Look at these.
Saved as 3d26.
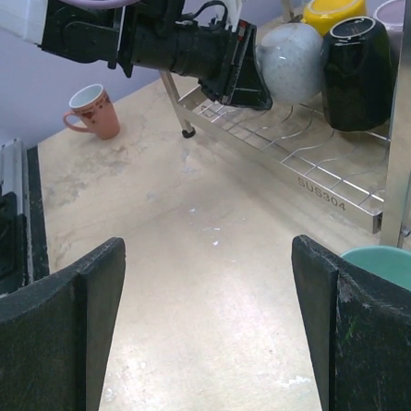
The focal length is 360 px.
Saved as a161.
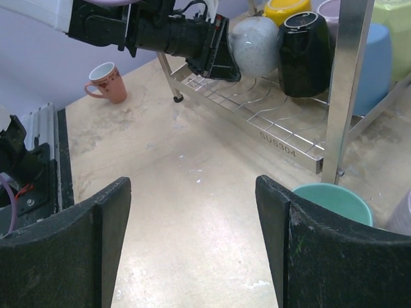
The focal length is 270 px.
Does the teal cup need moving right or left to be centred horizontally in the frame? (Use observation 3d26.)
Left.

